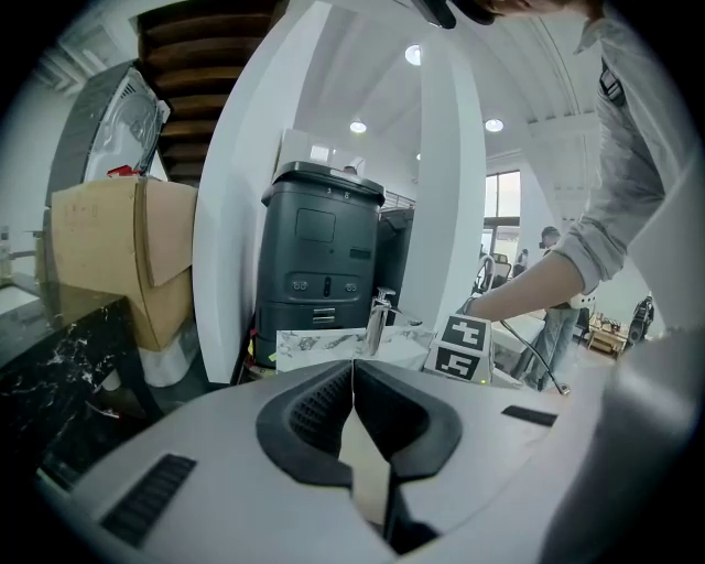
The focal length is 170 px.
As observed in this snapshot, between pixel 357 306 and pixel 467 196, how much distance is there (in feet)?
2.294

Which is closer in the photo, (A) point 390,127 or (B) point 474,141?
(B) point 474,141

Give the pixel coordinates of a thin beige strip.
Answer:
[369, 468]

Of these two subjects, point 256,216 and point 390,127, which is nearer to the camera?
point 256,216

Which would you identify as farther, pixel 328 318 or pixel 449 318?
pixel 328 318

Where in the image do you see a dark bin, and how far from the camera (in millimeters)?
(321, 259), 702 millimeters

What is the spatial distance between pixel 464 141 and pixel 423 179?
0.252 metres

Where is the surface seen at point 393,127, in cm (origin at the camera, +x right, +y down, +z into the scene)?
(125.4, -458.9, 392.5)

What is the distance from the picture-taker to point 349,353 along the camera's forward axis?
40.1 centimetres

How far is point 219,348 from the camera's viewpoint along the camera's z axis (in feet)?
1.740

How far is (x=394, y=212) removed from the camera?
3.515ft

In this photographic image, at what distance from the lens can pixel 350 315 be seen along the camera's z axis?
0.821 m

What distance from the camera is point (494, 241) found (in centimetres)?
437.6

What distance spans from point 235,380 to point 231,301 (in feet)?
1.235

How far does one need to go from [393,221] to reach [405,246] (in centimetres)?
18.9

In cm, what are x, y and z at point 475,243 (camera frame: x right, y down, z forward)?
(52.1, -14.7, 60.5)

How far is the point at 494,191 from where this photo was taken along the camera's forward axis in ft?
13.598

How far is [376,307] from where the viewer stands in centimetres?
38.1

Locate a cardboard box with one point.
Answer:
(111, 255)

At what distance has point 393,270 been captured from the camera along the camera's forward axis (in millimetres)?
1094
